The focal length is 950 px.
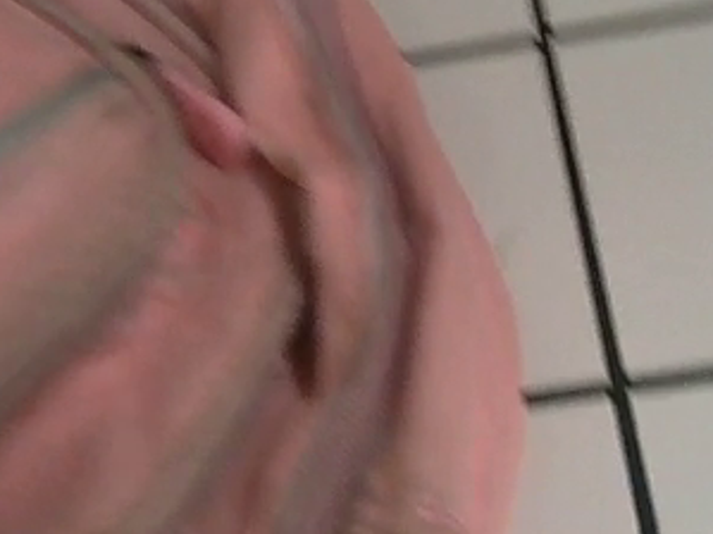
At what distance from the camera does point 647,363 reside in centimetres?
20.4

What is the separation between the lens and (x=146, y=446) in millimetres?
171

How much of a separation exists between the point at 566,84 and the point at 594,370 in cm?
7.9

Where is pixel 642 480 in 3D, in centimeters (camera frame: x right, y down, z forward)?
(6.0, 4.4, 19.3)

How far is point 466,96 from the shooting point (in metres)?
0.25

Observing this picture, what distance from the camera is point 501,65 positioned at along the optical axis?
248 millimetres

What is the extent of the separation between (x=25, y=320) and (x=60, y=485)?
0.03 metres

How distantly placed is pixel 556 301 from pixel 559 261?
1.1 centimetres

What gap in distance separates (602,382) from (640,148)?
0.06 metres

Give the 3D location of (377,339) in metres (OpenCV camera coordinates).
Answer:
(0.004, 0.013, 0.176)

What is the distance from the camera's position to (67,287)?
181mm

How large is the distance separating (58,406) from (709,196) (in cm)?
15.1

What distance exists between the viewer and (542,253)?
0.725ft

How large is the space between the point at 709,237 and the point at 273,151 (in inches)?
4.02

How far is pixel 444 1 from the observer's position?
0.26m

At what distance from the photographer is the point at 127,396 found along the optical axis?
0.577 ft

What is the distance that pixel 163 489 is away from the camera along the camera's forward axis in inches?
6.56

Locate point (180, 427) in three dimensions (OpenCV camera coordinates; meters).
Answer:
(-0.032, 0.029, 0.172)
